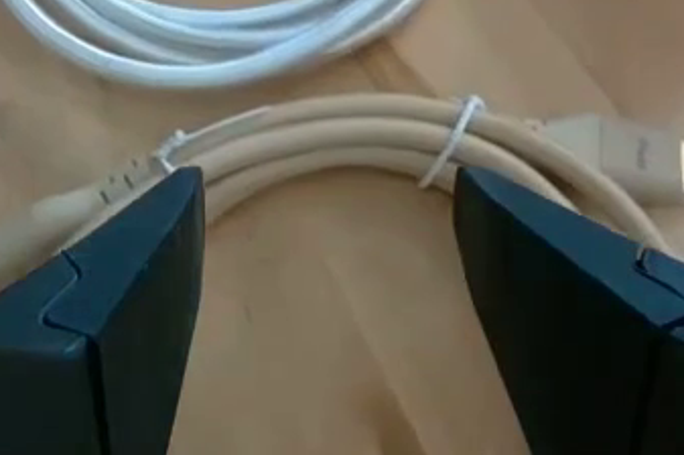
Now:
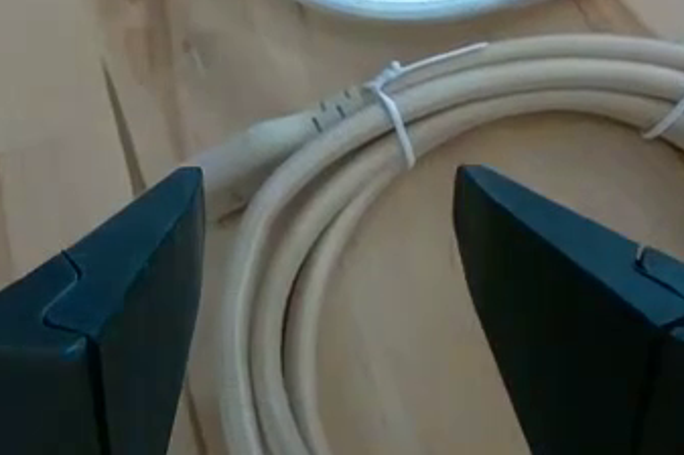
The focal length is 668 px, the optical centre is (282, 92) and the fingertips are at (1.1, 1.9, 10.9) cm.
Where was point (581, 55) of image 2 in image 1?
[358, 114]
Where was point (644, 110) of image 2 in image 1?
[416, 162]
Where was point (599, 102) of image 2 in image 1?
[378, 157]
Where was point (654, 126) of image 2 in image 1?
[424, 177]
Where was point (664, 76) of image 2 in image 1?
[428, 130]
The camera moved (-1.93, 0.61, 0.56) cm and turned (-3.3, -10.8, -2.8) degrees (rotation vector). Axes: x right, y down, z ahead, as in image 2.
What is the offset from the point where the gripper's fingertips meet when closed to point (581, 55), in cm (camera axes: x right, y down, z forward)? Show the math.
Match in image 1: (358, 114)
Lens distortion: small
Without the rotation = (358, 114) rotated by (3.3, 10.8, 2.8) degrees = (490, 83)
Shift in x = 490 - 581 = -91 px
Pixels from centre = 490 - 282 = 208 px
Depth = (focal length * move right - pixels from centre * move ahead) / shift = (668 * (-1.93) - 208 * 0.56) / (-91) = (-1289.24 - 116.48) / (-91) = -1405.72 / (-91) = 15.4 cm
Right of the camera = (x - centre x) * depth / focal length = (581 - 282) * 15.4 / 668 = 6.9 cm
Down from the camera = (y - centre y) * depth / focal length = (55 - 92) * 15.4 / 668 = -0.9 cm
Offset = (right, down, depth) - fingertips = (6.9, -0.9, 15.4) - (1.1, 1.9, 10.9) = (5.8, -2.8, 4.5) cm
Would the fingertips close on that exact spot? no
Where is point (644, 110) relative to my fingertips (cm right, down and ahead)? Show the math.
Match in image 1: (416, 162)
Lens distortion: small
Without the rotation = (416, 162) rotated by (3.3, 10.8, 2.8) degrees = (550, 136)
Shift in x = 550 - 644 = -94 px
Pixels from centre = 550 - 282 = 268 px
Depth = (focal length * move right - pixels from centre * move ahead) / shift = (668 * (-1.93) - 268 * 0.56) / (-94) = (-1289.24 - 150.08) / (-94) = -1439.32 / (-94) = 15.3 cm
Right of the camera = (x - centre x) * depth / focal length = (644 - 282) * 15.3 / 668 = 8.3 cm
Down from the camera = (y - centre y) * depth / focal length = (110 - 92) * 15.3 / 668 = 0.4 cm
Offset = (right, down, depth) - fingertips = (8.3, 0.4, 15.3) - (1.1, 1.9, 10.9) = (7.2, -1.5, 4.4) cm
Would the fingertips close on that exact spot? no
